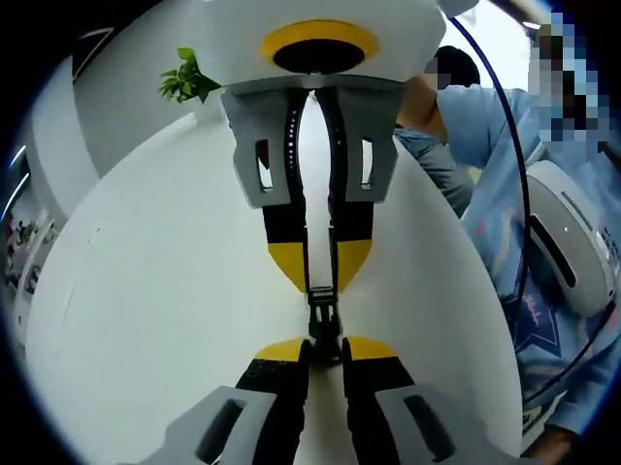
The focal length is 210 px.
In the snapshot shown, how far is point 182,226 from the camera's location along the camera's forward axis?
21.0 centimetres

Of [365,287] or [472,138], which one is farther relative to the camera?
[472,138]

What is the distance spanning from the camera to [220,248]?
0.184 metres

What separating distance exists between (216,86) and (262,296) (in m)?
0.761

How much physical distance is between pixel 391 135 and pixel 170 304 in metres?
0.209

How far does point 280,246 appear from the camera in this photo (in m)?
0.119

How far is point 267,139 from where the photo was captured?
0.289ft

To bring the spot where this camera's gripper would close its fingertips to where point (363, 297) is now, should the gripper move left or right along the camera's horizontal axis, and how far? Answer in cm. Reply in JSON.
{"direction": "right", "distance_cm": 3.5}

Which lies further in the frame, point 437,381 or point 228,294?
point 228,294

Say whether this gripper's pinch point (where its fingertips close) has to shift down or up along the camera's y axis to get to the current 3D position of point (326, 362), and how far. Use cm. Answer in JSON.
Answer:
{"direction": "down", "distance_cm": 2.7}

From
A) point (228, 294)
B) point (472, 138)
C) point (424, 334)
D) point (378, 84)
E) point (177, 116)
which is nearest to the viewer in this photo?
point (378, 84)

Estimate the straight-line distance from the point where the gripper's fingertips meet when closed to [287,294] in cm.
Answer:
3.8

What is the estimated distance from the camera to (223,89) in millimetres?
535

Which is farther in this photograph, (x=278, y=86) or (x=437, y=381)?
(x=437, y=381)

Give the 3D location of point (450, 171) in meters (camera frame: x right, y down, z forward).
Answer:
(0.573, -0.314, 0.732)

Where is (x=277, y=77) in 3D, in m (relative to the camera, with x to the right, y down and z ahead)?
(-0.017, -0.067, 0.062)

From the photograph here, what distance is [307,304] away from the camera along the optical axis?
0.146m

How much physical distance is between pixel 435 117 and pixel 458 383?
0.316 meters

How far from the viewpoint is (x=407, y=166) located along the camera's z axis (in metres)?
0.281

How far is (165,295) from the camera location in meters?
0.148

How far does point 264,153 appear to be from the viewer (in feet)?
0.309

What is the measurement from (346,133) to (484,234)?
220 mm

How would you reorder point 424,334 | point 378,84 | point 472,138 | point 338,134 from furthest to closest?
point 472,138, point 424,334, point 338,134, point 378,84

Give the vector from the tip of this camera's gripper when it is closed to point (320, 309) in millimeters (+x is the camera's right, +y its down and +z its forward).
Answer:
(3, -3, 17)

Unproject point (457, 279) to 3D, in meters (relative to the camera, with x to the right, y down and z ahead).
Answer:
(0.121, 0.032, 0.151)

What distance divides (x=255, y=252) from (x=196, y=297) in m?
0.069
